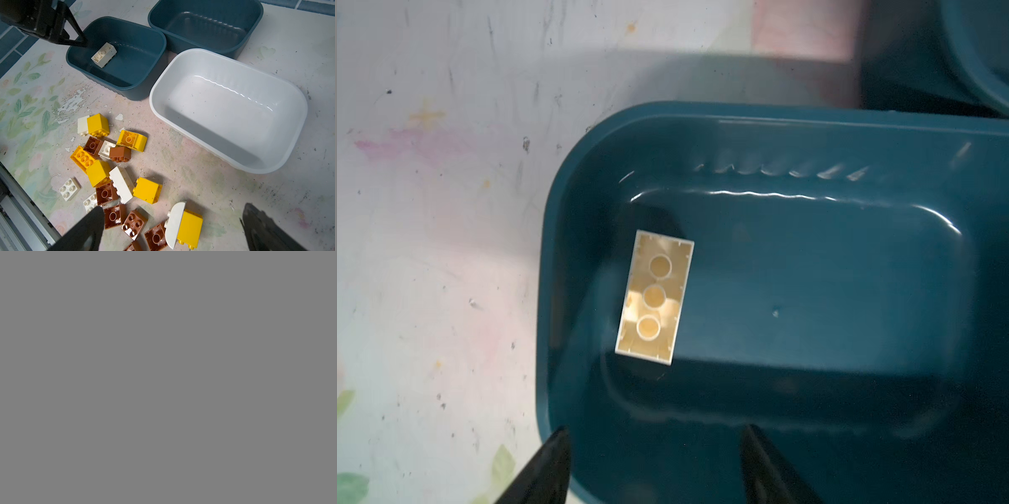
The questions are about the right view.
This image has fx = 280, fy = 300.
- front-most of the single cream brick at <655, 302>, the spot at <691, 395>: single cream brick at <655, 302>
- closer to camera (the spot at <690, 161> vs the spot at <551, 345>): spot at <551, 345>
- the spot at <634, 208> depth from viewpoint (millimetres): 170
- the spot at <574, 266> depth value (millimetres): 131
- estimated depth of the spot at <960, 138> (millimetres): 119
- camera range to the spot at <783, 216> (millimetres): 175
